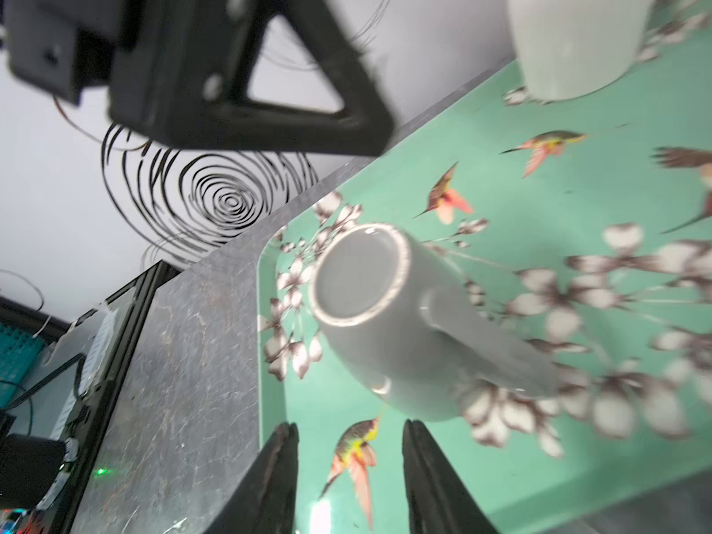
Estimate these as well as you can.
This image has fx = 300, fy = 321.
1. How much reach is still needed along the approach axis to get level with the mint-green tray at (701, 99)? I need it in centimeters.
16.4
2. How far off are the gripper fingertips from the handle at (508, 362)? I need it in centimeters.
7.8
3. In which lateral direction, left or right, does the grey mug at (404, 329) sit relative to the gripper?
right
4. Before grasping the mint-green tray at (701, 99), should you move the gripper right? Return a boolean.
True
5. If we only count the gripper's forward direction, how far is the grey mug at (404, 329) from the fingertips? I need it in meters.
0.037
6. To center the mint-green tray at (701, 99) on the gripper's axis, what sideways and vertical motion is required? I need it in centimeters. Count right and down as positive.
24.2, -9.1
